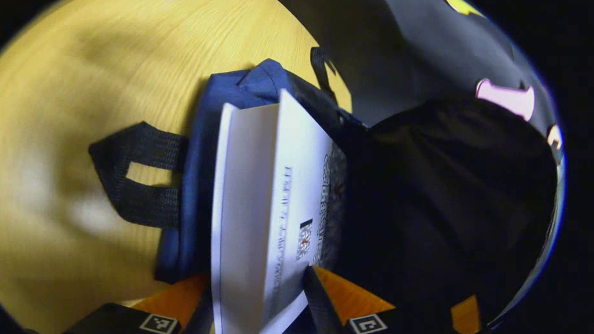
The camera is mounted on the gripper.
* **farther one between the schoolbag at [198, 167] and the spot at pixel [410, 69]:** the spot at pixel [410, 69]
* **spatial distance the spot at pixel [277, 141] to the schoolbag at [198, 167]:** 5.7 centimeters
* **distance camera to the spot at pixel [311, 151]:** 12.5 centimeters
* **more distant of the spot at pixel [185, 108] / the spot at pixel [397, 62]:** the spot at pixel [397, 62]
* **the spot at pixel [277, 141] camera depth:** 8.7 centimeters
